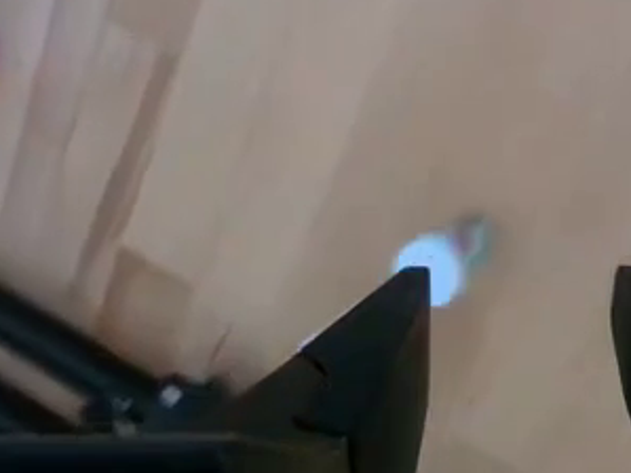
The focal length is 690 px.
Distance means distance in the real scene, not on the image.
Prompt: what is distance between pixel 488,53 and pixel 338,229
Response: 10.9 centimetres

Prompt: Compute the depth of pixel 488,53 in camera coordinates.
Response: 28.6 centimetres

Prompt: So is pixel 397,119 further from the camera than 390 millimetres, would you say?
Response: No

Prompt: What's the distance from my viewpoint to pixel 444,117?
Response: 30.0 centimetres

